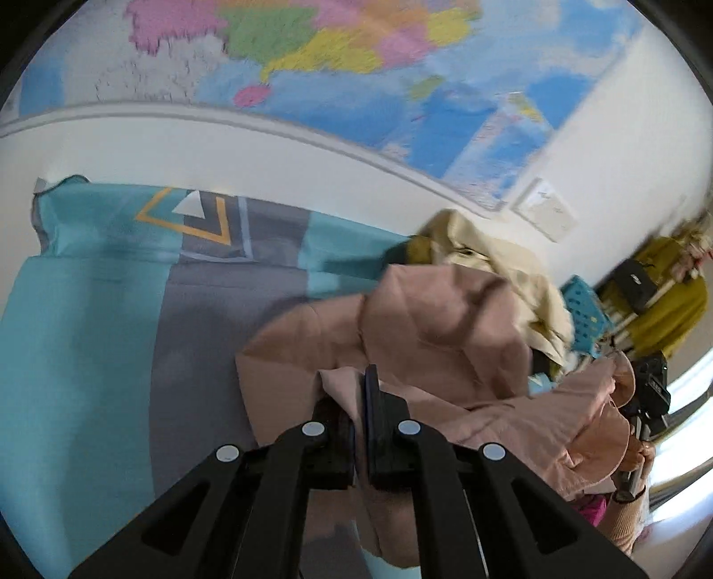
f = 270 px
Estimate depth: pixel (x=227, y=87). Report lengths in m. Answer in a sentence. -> Pixel (x=227, y=87) lies at roughly 0.204 meters from the camera.
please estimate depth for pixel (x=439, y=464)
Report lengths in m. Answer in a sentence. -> Looking through the camera, pixel (x=439, y=464) is about 0.059 meters away.
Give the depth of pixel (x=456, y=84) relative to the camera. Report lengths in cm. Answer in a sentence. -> Pixel (x=456, y=84) has a depth from the camera of 25.4 centimeters.
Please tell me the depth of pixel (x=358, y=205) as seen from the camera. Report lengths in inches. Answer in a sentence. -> Along the camera's viewing axis, pixel (x=358, y=205) is 15.0 inches out.
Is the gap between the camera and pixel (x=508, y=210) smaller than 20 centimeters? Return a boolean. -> false
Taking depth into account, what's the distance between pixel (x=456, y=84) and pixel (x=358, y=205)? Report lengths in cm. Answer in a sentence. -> Going straight from pixel (x=456, y=84) to pixel (x=358, y=205) covers 23.0 centimeters.
